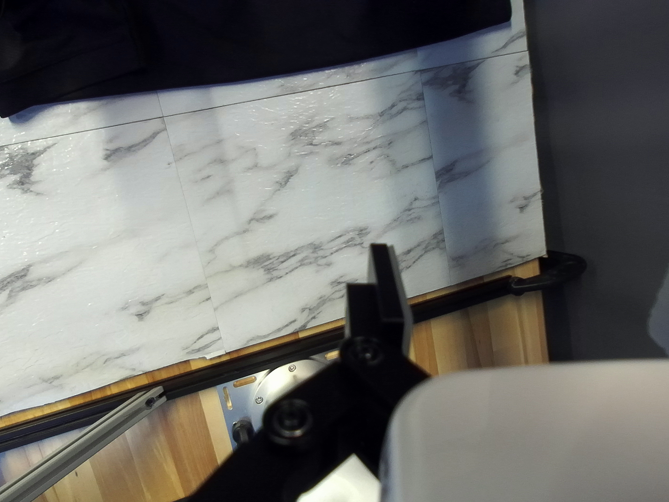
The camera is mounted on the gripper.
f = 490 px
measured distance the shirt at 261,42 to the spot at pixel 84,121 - 0.202 m
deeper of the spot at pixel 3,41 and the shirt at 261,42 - the shirt at 261,42
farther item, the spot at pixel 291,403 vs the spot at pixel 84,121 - the spot at pixel 84,121
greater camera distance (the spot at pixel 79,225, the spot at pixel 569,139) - the spot at pixel 569,139
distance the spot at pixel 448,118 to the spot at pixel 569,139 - 0.170 m
